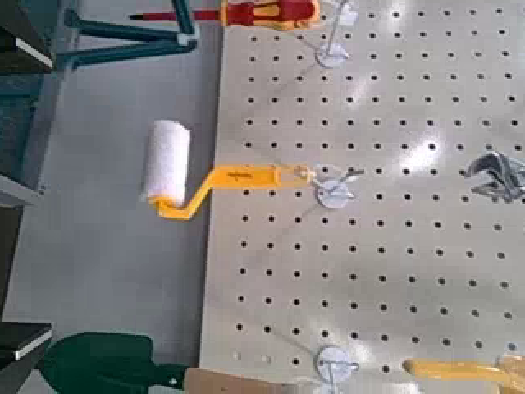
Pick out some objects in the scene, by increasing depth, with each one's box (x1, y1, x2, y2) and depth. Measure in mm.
1. yellow paint roller: [143, 120, 315, 220], 315 mm
2. yellow handled tool: [148, 166, 312, 220], 336 mm
3. metal pegboard hook: [315, 345, 359, 394], 347 mm
4. metal pegboard hook: [312, 164, 364, 210], 386 mm
5. metal pegboard hook: [315, 0, 358, 69], 428 mm

